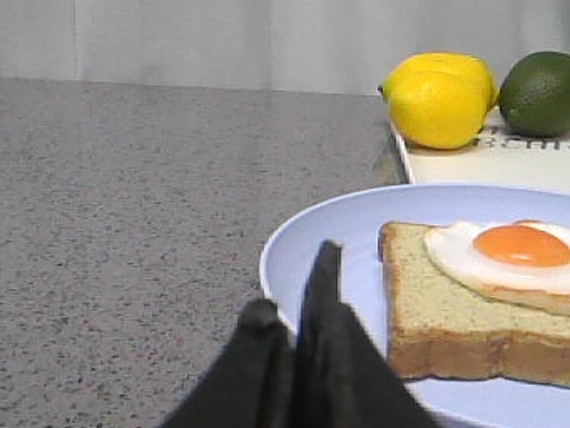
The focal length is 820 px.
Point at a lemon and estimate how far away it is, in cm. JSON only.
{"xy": [437, 109], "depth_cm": 57.6}
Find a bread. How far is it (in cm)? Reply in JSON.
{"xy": [448, 331], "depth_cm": 29.9}
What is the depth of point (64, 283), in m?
0.379
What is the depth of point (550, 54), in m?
0.650
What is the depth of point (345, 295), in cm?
36.0
